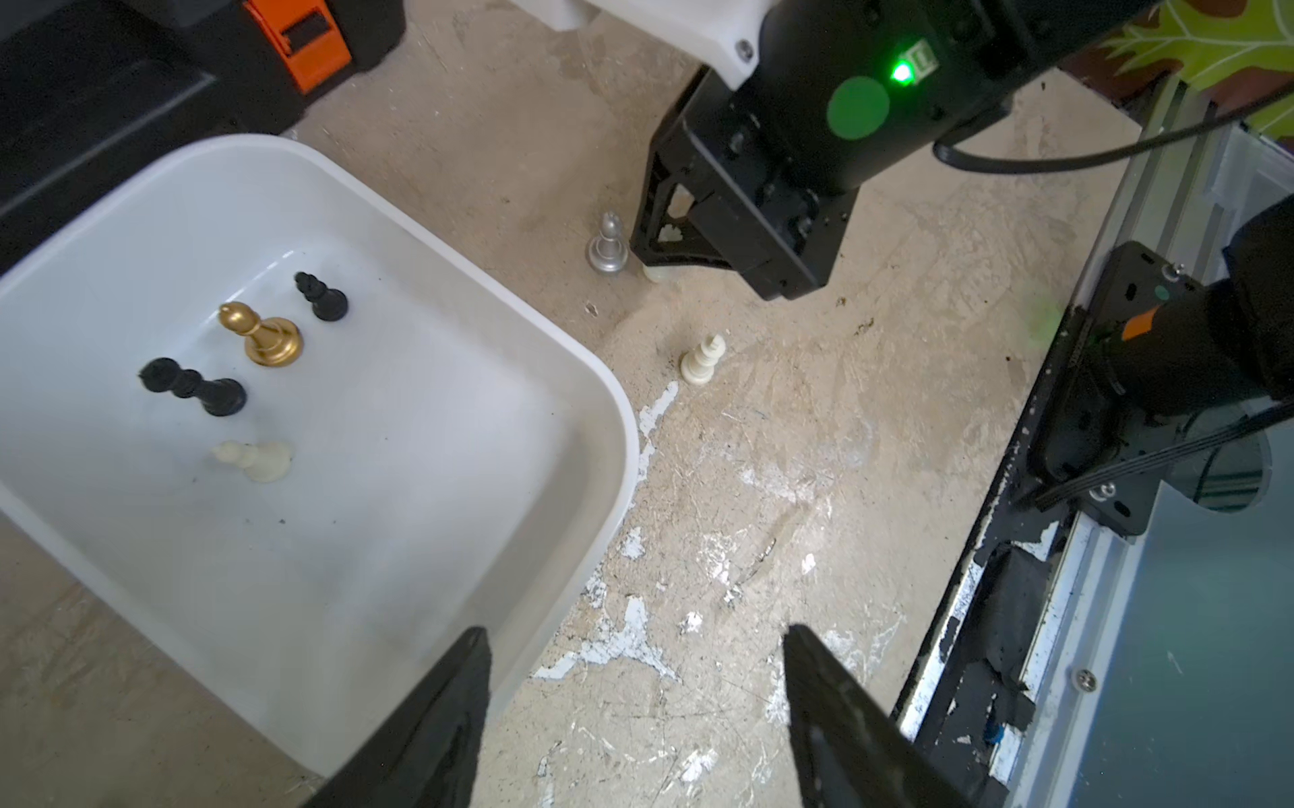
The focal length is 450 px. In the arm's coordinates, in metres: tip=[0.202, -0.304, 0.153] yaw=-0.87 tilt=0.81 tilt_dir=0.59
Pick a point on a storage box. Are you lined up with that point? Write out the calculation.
Storage box: at (490, 315)
Where the gripper would land, going straight down: (610, 600)
Gap right in the image ≈ -0.061 m
Gap up in the image ≈ 0.122 m
Image right, in the arm's axes = (cos(yaw), sin(yaw)) = (cos(-0.87), sin(-0.87)) = (0.645, -0.764)
Image up, in the arm's axes = (-sin(yaw), cos(yaw)) = (0.764, 0.645)
Move = gap right · image right + gap up · image up = -0.061 · (0.645, -0.764) + 0.122 · (0.764, 0.645) = (0.054, 0.125) m
Target = tip + move = (0.202, -0.304) + (0.054, 0.125) = (0.256, -0.179) m
Length of the move = √(0.054² + 0.125²) = 0.136 m
Lined up (within 0.02 m)? 0.136 ≥ 0.02, so no
